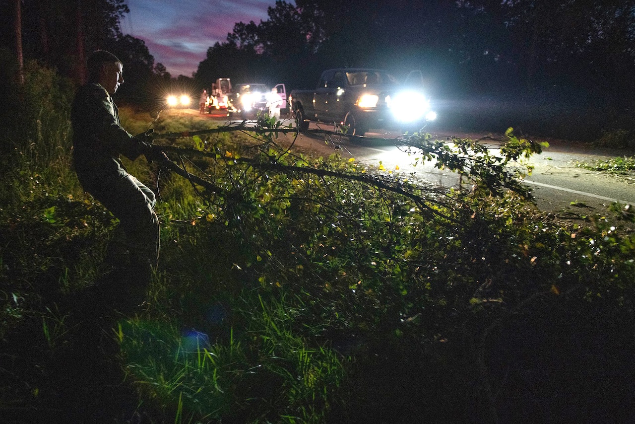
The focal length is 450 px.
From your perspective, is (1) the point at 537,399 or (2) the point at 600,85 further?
(2) the point at 600,85

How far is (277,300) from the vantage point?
3420 mm

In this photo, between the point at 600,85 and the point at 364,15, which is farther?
the point at 364,15

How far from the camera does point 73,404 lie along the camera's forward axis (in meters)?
2.48

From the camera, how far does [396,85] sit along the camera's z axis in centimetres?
1291

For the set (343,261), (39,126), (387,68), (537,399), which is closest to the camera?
(537,399)

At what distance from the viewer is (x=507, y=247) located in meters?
3.01

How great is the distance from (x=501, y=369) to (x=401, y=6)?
33.0 meters

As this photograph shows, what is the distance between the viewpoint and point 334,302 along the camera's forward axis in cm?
295

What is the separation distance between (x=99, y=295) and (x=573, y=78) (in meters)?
23.1

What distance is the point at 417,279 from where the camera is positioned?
123 inches

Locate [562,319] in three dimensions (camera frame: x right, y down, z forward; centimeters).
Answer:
(158, 69, 289)

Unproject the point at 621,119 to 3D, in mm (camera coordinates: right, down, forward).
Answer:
(9379, -2856, 13867)

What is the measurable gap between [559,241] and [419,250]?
42.4 inches

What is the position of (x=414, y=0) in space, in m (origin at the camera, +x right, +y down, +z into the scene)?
(6.61, -14.43, 30.64)

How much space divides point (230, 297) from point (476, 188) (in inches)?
83.4

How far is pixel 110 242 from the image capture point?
13.0 ft

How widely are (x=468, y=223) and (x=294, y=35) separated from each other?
53716 millimetres

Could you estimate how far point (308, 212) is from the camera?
370cm

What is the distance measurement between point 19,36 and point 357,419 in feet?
40.8

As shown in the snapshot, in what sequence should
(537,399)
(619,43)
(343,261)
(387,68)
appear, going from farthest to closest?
(387,68)
(619,43)
(343,261)
(537,399)

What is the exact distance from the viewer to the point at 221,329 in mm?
3209
